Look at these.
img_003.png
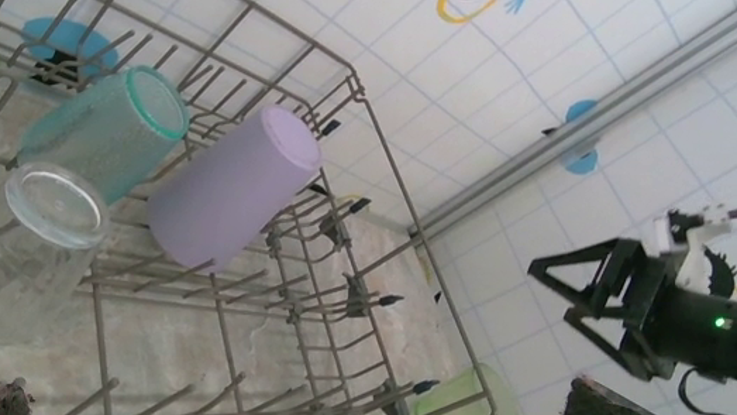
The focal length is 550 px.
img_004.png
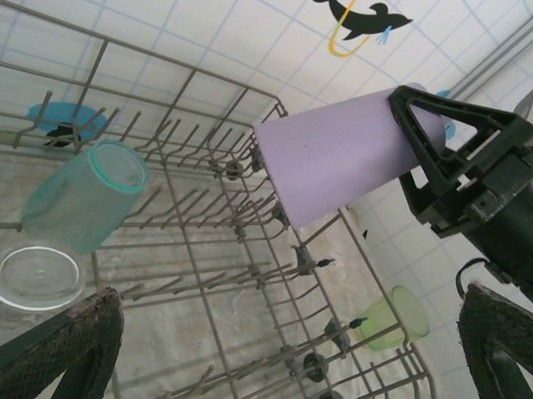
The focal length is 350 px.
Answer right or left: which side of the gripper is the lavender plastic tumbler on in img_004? Right
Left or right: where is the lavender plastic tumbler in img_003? Left
